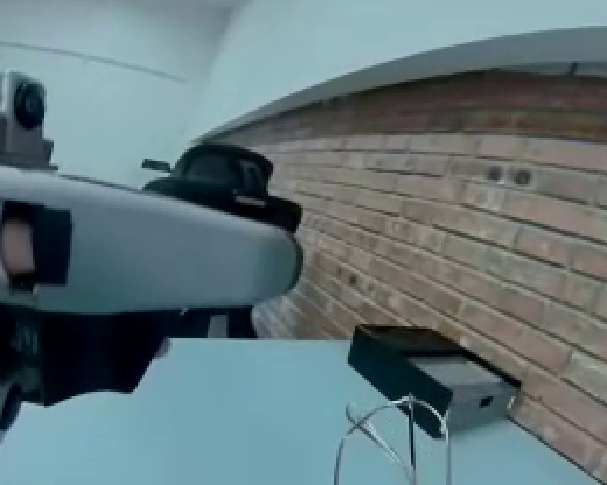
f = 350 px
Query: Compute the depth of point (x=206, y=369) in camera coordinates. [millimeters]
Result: 526
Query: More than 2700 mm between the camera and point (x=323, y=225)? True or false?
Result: False.
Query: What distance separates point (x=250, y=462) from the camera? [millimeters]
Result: 341
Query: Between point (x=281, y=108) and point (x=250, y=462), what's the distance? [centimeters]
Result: 165.4
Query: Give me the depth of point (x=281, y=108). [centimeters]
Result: 175.6
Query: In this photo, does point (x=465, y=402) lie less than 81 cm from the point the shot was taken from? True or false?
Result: True.
